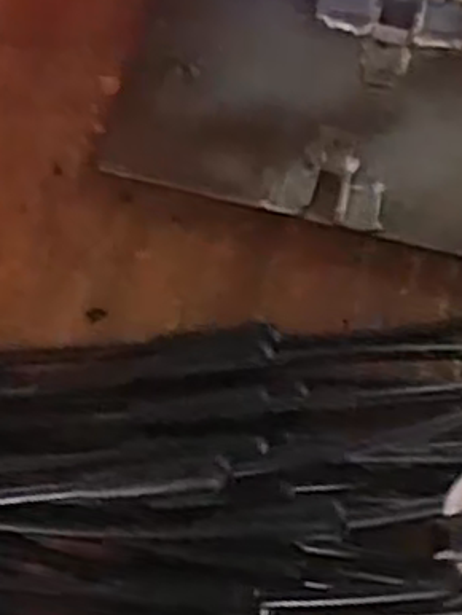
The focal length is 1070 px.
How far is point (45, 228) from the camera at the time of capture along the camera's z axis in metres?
0.655

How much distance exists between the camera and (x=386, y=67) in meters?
0.683

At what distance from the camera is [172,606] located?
20.48 inches

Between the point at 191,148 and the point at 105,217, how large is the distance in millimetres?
68

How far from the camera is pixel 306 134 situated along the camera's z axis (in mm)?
659

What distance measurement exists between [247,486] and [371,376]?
0.336ft

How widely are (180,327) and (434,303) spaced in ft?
0.502

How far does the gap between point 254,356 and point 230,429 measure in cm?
4.8

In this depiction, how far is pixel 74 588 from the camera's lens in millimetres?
537

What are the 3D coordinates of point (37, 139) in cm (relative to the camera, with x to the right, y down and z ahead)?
(-12.2, -10.6, 67.7)

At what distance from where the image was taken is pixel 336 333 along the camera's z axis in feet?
2.081

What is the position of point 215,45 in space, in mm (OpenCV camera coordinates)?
(-10, -168, 689)

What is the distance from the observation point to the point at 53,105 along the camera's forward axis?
689 mm

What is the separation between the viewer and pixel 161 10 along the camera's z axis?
2.327 ft

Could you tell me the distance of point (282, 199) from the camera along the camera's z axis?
64.0 centimetres

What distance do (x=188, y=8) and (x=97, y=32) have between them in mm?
62

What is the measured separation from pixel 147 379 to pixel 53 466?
0.070 metres

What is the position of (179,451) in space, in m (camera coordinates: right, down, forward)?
(-0.026, 0.072, 0.537)
